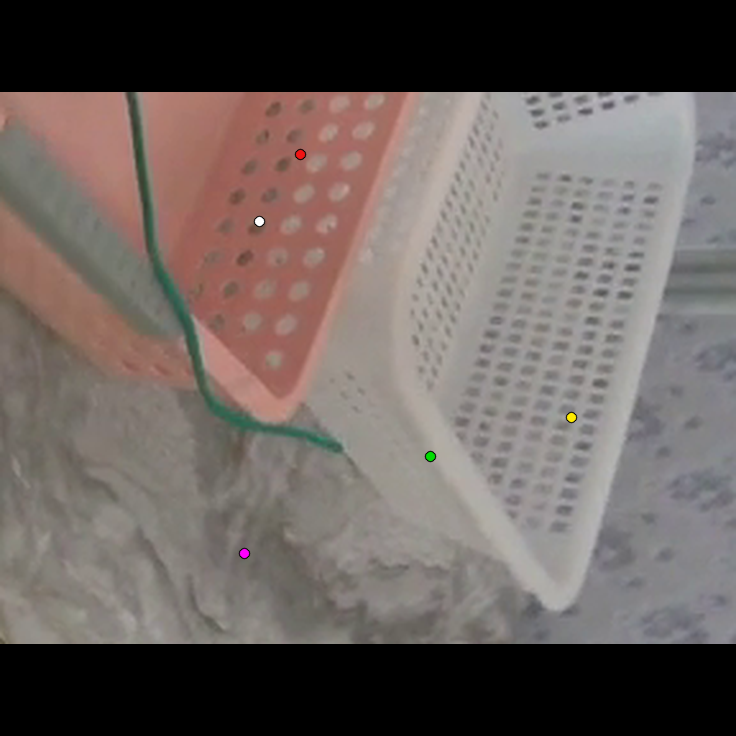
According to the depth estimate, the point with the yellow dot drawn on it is 592 mm from the camera.
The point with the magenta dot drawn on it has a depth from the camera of 458 mm.
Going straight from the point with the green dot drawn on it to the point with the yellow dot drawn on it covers 217 mm.
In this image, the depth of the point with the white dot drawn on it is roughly 397 mm.
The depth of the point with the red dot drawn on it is 408 mm.
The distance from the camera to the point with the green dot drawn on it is 395 mm.
